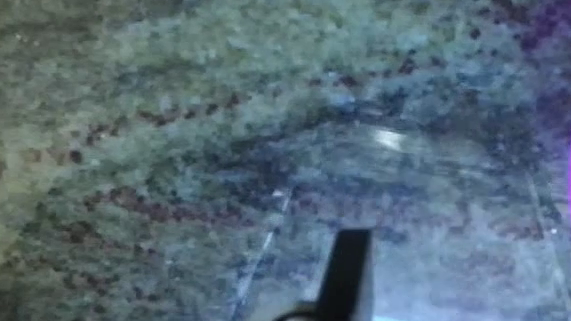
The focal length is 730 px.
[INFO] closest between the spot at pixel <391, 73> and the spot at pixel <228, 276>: spot at pixel <391, 73>
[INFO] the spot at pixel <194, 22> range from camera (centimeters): 21.4
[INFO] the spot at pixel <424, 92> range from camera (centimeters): 20.9
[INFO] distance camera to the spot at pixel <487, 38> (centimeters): 20.0
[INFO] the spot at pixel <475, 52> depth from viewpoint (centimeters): 20.2
